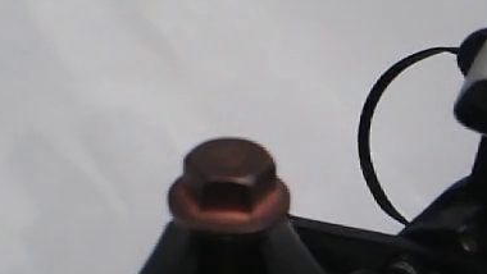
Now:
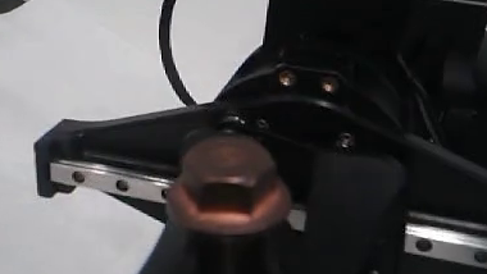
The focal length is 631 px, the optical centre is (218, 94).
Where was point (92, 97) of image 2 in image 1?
[235, 75]
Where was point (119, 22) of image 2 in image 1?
[281, 9]
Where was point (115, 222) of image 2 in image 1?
hidden
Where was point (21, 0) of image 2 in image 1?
out of view
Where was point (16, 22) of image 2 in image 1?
out of view
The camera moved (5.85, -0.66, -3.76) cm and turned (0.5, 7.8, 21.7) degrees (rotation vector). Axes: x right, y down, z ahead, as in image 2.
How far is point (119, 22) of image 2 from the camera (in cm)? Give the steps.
Match in image 1: (281, 9)
Lens distortion: small
Without the rotation = (281, 9) rotated by (-0.5, -7.8, -21.7) degrees = (162, 13)
Parallax in x = 162 - 119 = 43 px
Pixels from centre = 162 - 218 = -56 px
Depth = (focal length * move right - pixels from centre * move ahead) / parallax = (631 * 5.85 - (-56) * (-3.76)) / 43 = (3691.35 - 210.56) / 43 = 3480.79 / 43 = 80.9 cm
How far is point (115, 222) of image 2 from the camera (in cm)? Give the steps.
Match in image 1: hidden, so can't triangulate
Depth: about 51.0 cm
